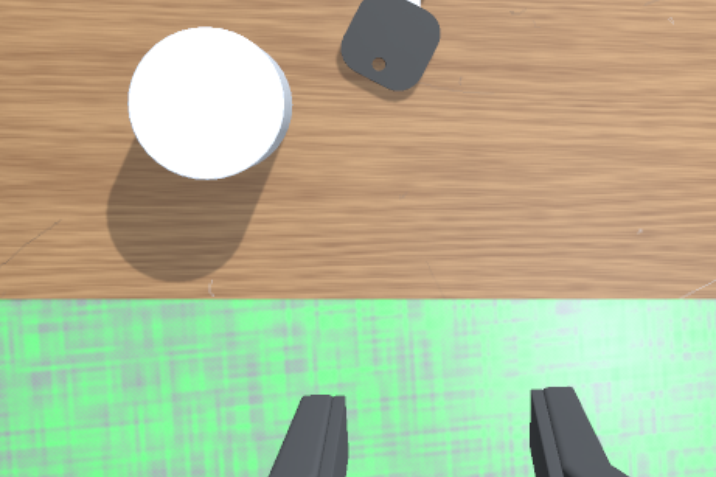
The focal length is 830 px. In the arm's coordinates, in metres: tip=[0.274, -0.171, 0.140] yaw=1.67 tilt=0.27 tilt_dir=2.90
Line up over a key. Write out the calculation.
Key: pixel (396, 27)
Spot straight below the gripper: (396, 273)
Error right in the picture ≈ 0.002 m
Error up in the picture ≈ 0.073 m
Picture right, in the arm's axes = (cos(yaw), sin(yaw)) = (cos(1.67), sin(1.67)) = (-0.099, 0.995)
Picture up, in the arm's axes = (-sin(yaw), cos(yaw)) = (-0.995, -0.099)
Move = error right · picture right + error up · picture up = 0.002 · (-0.099, 0.995) + 0.073 · (-0.995, -0.099) = (-0.073, -0.005) m
Goal = tip + move = (0.274, -0.171) + (-0.073, -0.005) = (0.201, -0.176) m
Distance to move = √((-0.073)² + (-0.005)²) = 0.073 m
Already lined up (within 0.02 m)? 0.073 ≥ 0.02, so no
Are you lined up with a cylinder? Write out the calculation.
Cylinder: pixel (208, 103)
Spot straight below the gripper: (396, 273)
Error right in the picture ≈ -0.048 m
Error up in the picture ≈ 0.052 m
Picture right, in the arm's axes = (cos(yaw), sin(yaw)) = (cos(1.67), sin(1.67)) = (-0.099, 0.995)
Picture up, in the arm's axes = (-sin(yaw), cos(yaw)) = (-0.995, -0.099)
Move = error right · picture right + error up · picture up = -0.048 · (-0.099, 0.995) + 0.052 · (-0.995, -0.099) = (-0.047, -0.053) m
Goal = tip + move = (0.274, -0.171) + (-0.047, -0.053) = (0.227, -0.224) m
Distance to move = √((-0.047)² + (-0.053)²) = 0.071 m
Lined up (within 0.02 m)? 0.071 ≥ 0.02, so no
